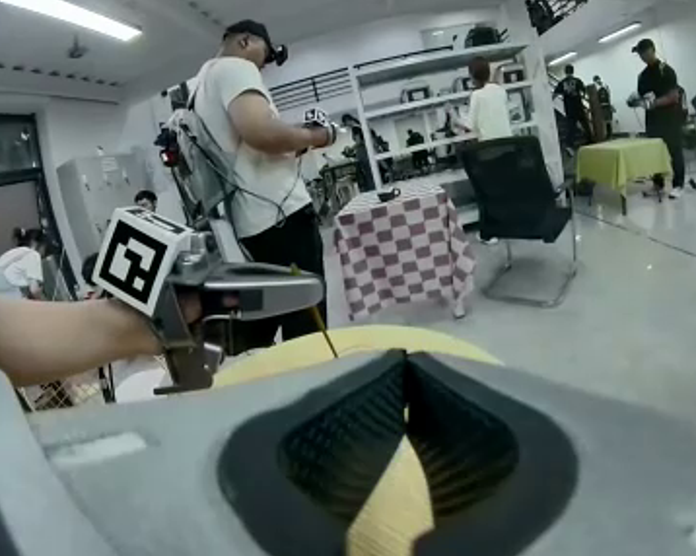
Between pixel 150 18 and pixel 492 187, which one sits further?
pixel 150 18

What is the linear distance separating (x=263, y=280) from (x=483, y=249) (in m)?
2.55

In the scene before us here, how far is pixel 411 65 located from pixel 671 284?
2831mm

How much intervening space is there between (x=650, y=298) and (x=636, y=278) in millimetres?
229

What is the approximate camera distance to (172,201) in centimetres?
401.8

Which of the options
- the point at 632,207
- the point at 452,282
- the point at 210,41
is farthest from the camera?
the point at 210,41

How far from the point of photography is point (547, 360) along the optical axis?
120.7 centimetres

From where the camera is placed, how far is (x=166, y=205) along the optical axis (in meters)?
3.86

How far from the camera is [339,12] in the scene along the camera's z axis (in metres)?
2.61

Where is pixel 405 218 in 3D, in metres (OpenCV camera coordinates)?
(0.300, -0.308, 1.510)

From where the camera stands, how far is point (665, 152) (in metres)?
1.65

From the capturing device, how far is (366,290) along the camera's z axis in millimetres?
1790

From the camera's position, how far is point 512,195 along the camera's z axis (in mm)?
1380

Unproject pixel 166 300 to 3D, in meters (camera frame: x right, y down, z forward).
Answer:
(-0.142, 0.022, 0.224)

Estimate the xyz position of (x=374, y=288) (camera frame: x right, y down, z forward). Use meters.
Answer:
(0.153, 0.066, 1.770)

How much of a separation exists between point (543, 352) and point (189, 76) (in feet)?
15.47

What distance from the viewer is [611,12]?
2384 millimetres

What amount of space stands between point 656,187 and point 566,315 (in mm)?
2547

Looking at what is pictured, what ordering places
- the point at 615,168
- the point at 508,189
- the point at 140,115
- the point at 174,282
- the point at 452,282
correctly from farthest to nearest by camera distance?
the point at 140,115, the point at 615,168, the point at 452,282, the point at 508,189, the point at 174,282

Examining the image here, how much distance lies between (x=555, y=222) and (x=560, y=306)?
1.686ft

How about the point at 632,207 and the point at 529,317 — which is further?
the point at 632,207

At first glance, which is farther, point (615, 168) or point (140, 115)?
point (140, 115)

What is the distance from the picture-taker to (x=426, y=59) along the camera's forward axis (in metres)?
2.28
